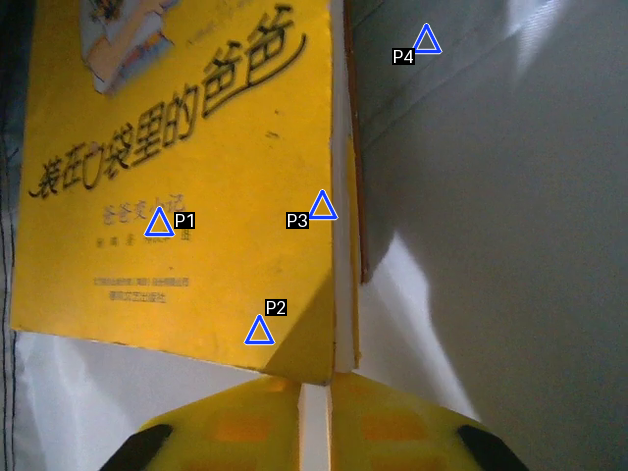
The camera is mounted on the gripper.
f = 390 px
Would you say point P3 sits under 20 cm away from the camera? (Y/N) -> Y
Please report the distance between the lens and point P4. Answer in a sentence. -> It's roughly 11.4 cm from the lens.
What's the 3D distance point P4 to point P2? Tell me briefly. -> ~9.6 cm
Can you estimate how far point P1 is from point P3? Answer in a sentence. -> The distance is about 5.5 cm.
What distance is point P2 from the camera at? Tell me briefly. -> 8.9 cm or so.
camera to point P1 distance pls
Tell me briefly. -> 11.2 cm, roughly.
